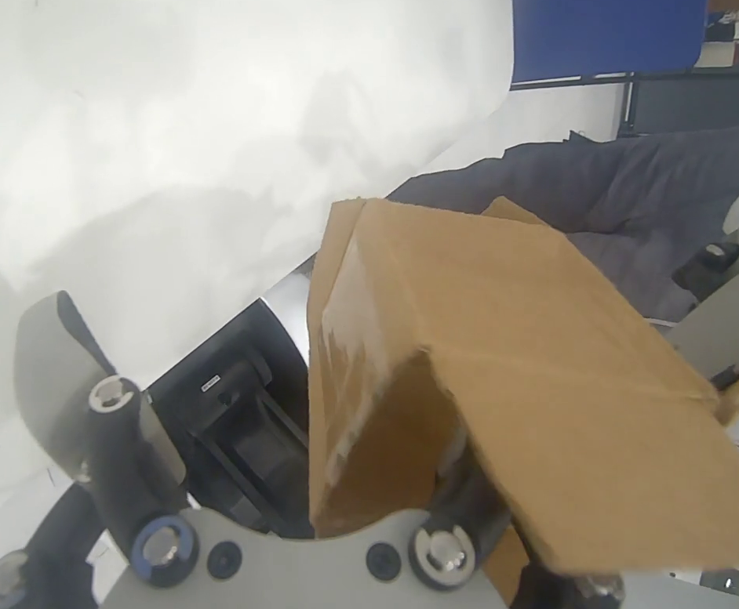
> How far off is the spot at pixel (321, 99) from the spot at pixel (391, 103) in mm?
87
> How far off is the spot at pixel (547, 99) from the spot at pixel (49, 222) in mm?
3010
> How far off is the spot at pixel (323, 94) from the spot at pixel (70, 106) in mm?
172
